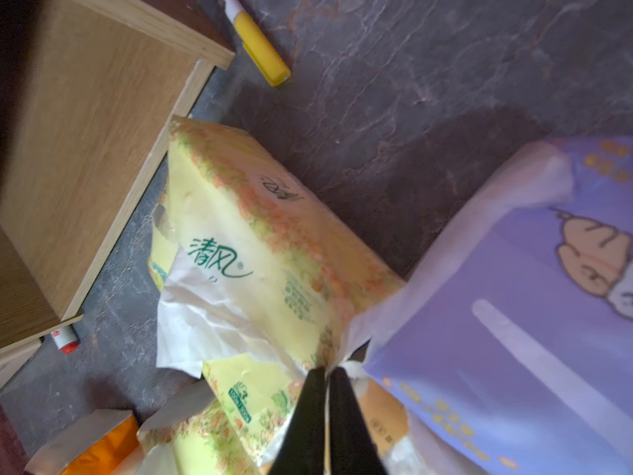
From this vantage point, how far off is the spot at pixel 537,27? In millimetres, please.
105 millimetres
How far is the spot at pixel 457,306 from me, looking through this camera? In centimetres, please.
8.1 centimetres
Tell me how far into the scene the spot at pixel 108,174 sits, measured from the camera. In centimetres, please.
20.3 centimetres
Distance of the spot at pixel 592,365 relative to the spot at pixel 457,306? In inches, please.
1.3 inches
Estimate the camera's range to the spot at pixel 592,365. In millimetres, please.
67 millimetres
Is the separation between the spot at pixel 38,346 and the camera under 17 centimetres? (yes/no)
no
